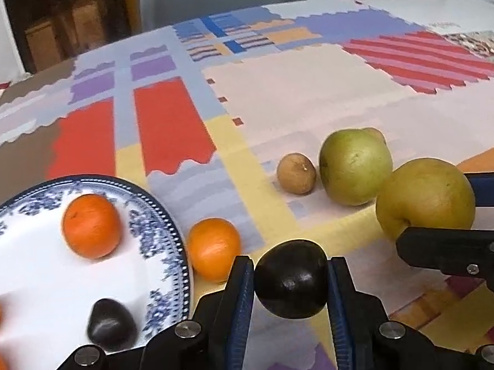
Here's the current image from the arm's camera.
If the arm must approach the dark plum @ (292, 287) from the side without crossing over the loose orange @ (213, 248) in the image, should it come from the left or right?
right
Trimming the image upward from its lower edge, which of the worktop @ (459, 93) or the loose orange @ (213, 248) is the first to be trimmed off?
the loose orange
If the image were flipped top-to-bottom, would the loose orange @ (213, 248) lie to the left or right of the worktop @ (459, 93)?
left
Using a camera frame where z increases straight out from the lens, is the z value of the worktop @ (459, 93) larger than that of the dark plum @ (292, 287)?
yes
If the dark plum @ (292, 287) drifted to the left in the image, would it gain clearance from the worktop @ (459, 93)?
yes
